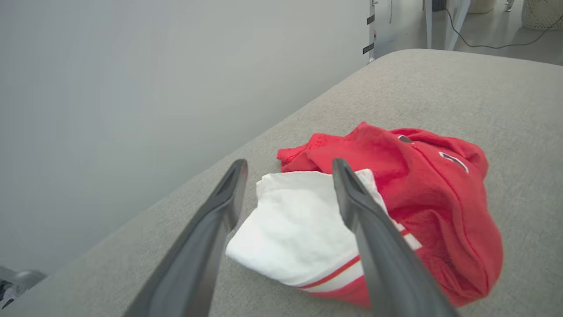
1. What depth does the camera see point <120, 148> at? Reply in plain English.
Relative to the camera, point <120, 148> sits at a depth of 47.2 cm.
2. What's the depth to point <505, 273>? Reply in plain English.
In camera coordinates, point <505, 273> has a depth of 16.3 cm.
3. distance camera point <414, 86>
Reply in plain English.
Point <414, 86> is at a depth of 41.1 cm.
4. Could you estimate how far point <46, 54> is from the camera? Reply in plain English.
Seen from the camera, point <46, 54> lies at a depth of 33.6 cm.
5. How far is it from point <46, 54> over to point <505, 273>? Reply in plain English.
The estimated distance from point <505, 273> to point <46, 54> is 65.8 cm.
